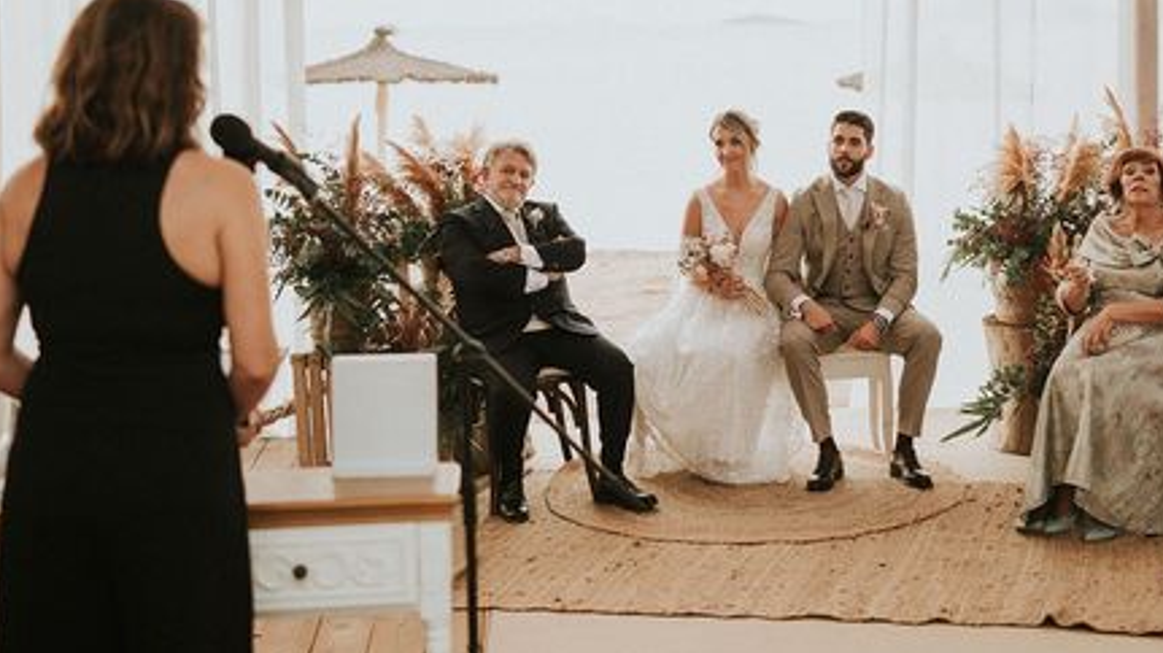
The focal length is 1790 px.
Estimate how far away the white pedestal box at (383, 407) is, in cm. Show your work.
Opposite edges: (383, 353), (383, 478)
Physical size: about 23.9 cm
Size in the image = 478 - 353 = 125 px
Depth = focal length * physical size / size in the image = 1790 * 23.9 / 125 = 342.2 cm
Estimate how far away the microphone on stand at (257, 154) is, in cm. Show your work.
Opposite edges: (211, 120), (315, 196)
Physical size: about 18.8 cm
Size in the image = sqrt((315 - 211)^2 + (196 - 120)^2) = 129 px
Depth = focal length * physical size / size in the image = 1790 * 18.8 / 129 = 260.9 cm
